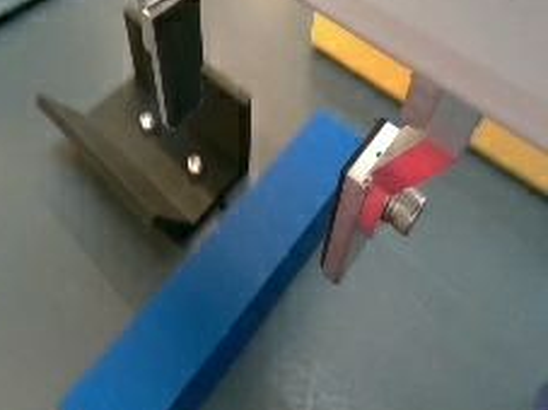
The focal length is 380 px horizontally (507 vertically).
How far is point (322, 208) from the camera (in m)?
0.21
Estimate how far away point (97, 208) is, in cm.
25.9
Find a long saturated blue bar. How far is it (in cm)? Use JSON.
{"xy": [136, 399], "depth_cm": 16.5}
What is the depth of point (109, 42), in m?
0.34
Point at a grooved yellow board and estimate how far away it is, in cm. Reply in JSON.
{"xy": [491, 141], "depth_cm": 26.6}
